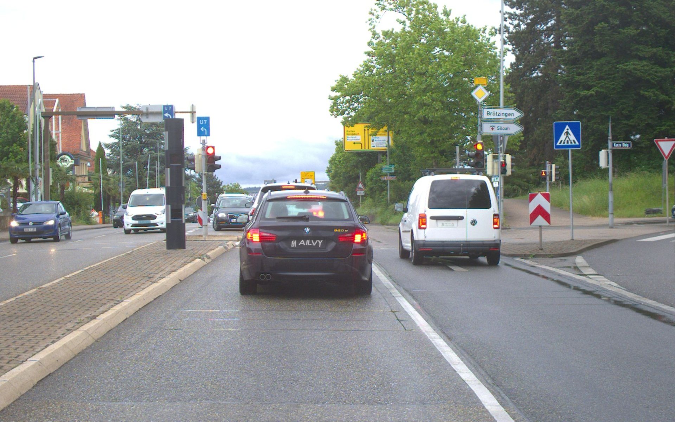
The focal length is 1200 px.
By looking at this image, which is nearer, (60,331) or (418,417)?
(418,417)

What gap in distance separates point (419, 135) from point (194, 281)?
53.1 metres

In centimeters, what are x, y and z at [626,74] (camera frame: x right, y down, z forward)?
(1794, -812, 7424)

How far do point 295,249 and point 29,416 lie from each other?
7.83 meters

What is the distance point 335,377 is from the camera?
958 cm

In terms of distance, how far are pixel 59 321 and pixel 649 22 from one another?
6645 centimetres

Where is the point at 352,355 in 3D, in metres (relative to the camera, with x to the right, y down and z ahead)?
(0.16, 1.34, 10.97)

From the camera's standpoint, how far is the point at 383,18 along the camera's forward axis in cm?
7138

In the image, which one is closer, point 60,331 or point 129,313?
point 60,331

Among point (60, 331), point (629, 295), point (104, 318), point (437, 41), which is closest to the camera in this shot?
point (60, 331)

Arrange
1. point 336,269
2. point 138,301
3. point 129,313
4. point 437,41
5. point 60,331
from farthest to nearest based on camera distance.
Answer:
1. point 437,41
2. point 336,269
3. point 138,301
4. point 129,313
5. point 60,331

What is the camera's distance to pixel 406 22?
6982cm

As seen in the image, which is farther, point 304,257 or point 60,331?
point 304,257

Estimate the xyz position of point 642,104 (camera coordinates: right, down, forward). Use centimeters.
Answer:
(1871, -618, 7344)

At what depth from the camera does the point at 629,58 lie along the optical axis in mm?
74803

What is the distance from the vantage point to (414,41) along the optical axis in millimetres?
70026

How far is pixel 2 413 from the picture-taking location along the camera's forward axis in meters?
7.76

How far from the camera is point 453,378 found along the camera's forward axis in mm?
9613

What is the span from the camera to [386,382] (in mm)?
9402

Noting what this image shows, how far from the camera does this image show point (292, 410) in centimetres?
819

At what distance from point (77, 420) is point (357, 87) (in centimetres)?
6534

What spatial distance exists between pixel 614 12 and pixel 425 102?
48.4ft

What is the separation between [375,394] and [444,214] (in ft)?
47.7
